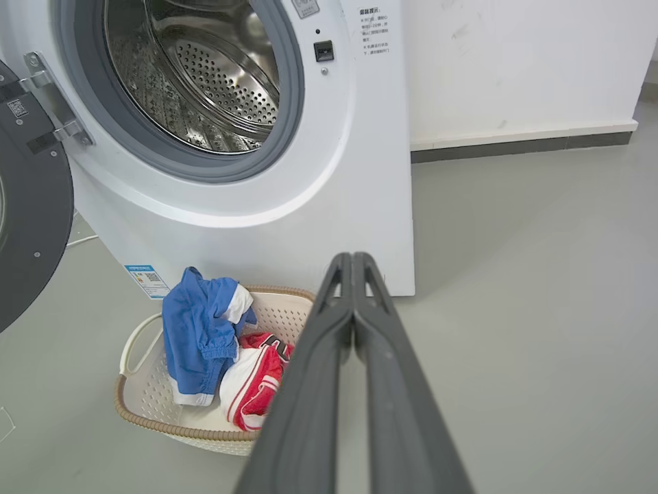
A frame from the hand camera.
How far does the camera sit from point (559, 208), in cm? about 82.3 centimeters
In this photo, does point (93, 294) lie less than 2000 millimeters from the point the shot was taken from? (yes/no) yes
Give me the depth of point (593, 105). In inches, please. about 36.5 inches
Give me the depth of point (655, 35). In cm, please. about 78.5 centimeters
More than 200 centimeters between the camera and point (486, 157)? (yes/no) no
